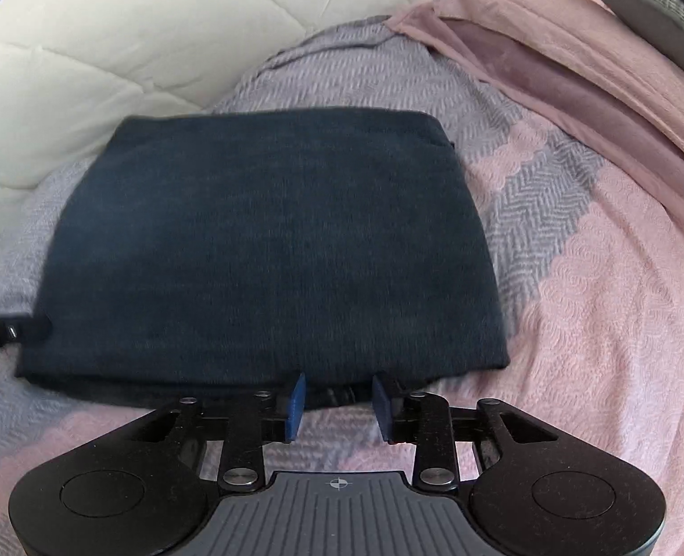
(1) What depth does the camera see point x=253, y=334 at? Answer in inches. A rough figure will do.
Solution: Approximately 5 inches.
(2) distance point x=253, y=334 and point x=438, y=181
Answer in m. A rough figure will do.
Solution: I get 0.14 metres.
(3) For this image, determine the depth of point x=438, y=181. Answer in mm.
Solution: Depth: 195 millimetres.
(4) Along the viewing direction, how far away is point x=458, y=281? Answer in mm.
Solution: Approximately 153 millimetres.
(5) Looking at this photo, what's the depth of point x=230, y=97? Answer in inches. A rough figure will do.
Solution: Depth: 12 inches.
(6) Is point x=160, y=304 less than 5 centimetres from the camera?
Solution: no
